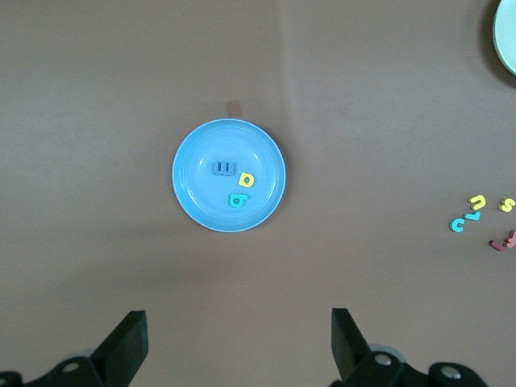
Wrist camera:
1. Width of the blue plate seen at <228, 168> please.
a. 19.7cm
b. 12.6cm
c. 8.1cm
a.
